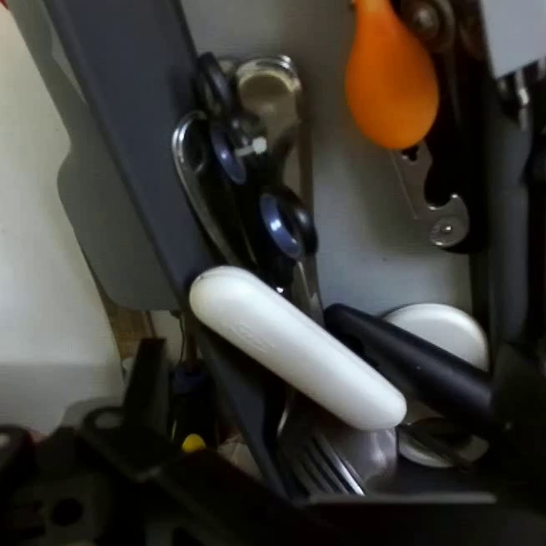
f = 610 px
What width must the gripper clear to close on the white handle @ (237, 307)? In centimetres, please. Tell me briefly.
I'd say 2.5 centimetres.
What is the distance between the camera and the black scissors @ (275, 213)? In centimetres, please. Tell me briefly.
About 20.4 centimetres from the camera.
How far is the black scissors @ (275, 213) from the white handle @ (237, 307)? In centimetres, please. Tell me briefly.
Roughly 3.7 centimetres in a straight line.
